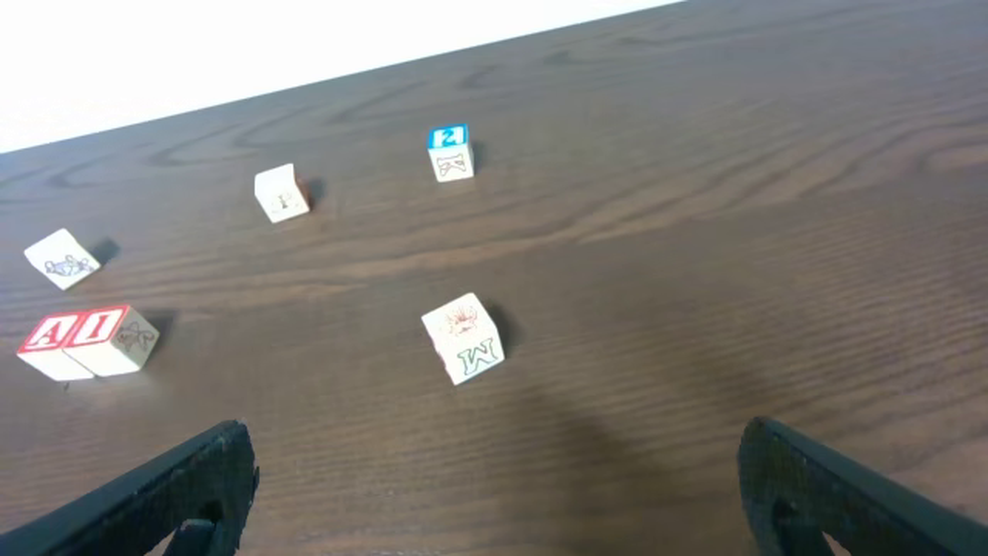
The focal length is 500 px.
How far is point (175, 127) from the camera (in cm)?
54.6
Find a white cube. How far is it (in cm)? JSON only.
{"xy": [111, 342], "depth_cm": 29.1}
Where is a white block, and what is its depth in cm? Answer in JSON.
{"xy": [280, 193], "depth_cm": 37.6}
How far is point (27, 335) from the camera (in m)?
0.347
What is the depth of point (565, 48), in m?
0.517
